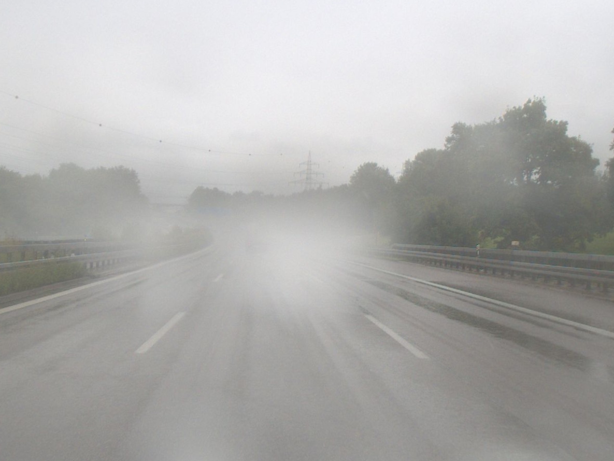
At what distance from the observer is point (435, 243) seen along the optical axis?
2460 inches

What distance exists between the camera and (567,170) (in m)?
51.1

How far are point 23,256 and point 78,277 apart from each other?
516 centimetres

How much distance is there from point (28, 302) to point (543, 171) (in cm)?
3908

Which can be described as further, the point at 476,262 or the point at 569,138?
the point at 569,138

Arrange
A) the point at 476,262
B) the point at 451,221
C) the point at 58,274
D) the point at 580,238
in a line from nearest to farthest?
the point at 58,274 → the point at 476,262 → the point at 580,238 → the point at 451,221

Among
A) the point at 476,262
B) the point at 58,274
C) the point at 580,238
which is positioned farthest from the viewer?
the point at 580,238

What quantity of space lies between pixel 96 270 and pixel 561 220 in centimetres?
3380

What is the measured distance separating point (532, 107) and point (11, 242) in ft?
122

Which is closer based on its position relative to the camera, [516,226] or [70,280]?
[70,280]

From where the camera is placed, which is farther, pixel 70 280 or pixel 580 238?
pixel 580 238

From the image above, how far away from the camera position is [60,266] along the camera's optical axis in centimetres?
2588

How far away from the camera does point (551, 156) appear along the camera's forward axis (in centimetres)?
5167

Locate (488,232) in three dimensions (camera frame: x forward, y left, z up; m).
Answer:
(52.00, -11.19, -0.09)

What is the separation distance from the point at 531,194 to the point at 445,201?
10.8 meters

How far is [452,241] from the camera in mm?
61434

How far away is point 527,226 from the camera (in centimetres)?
5094

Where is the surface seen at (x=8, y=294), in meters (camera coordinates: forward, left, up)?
(20.27, 7.31, -1.50)

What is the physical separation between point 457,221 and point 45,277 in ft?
138

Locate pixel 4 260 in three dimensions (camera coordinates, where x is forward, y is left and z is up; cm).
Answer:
(2337, 853, -81)

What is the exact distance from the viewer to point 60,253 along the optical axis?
27.3 meters

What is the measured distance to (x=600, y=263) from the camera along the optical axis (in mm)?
27656

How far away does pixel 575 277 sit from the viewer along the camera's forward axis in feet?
90.6
